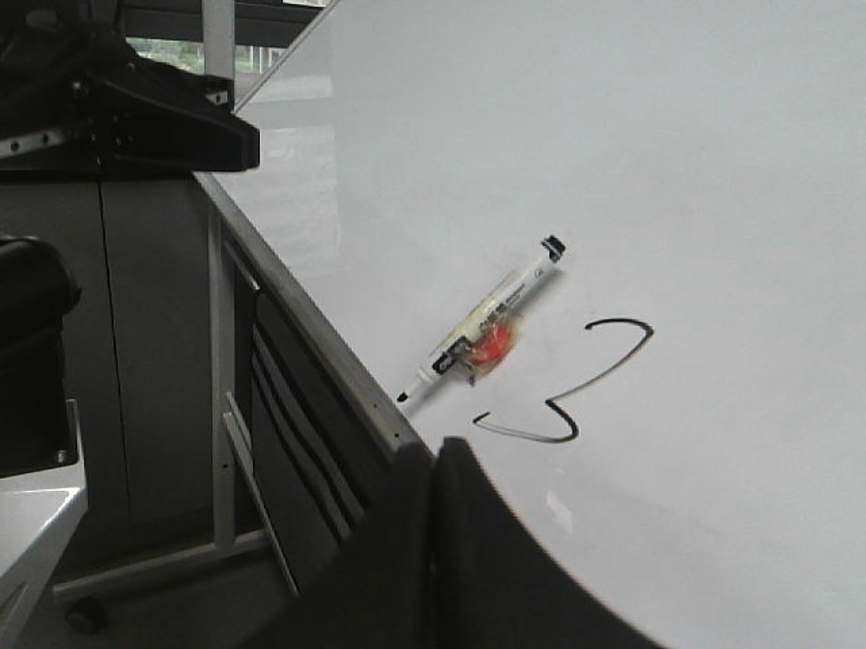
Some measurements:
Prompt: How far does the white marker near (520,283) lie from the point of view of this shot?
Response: Around 15.1 inches.

